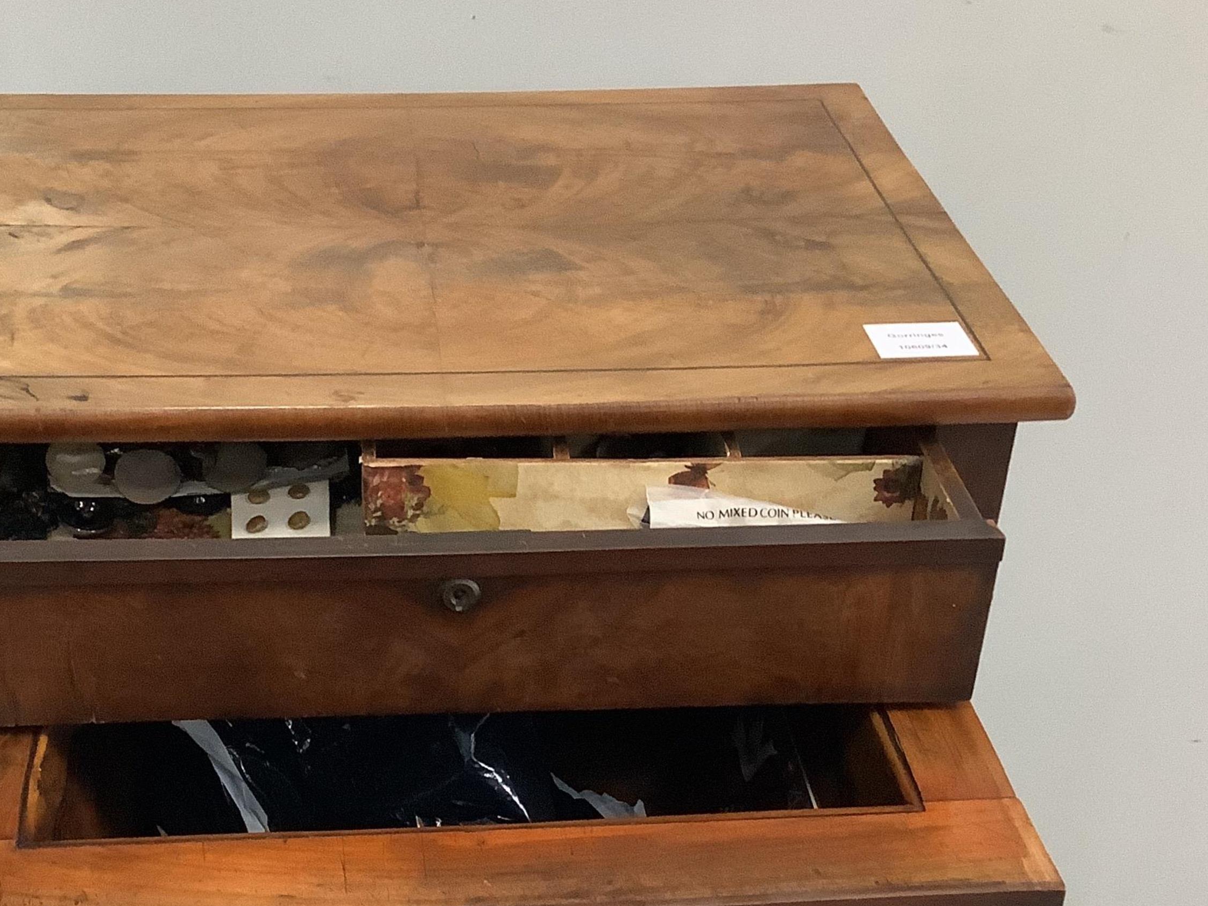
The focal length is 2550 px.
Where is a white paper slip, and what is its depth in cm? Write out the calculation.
Position in the image: (723, 511)
Endpoints: (648, 504), (835, 521)
Apparent size = sqrt((835 - 648)^2 + (521 - 504)^2) = 188 px
Real size ≈ 9.3 cm
Distance from the camera = focal length * real size / apparent size = 2550 * 9.3 / 188 = 126.1 cm
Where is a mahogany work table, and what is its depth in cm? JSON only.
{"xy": [438, 614], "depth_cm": 121.3}
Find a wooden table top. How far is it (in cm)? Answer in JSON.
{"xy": [405, 270], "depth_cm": 129.5}
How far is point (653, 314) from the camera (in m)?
1.26
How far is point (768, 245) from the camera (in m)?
1.33
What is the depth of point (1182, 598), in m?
1.85
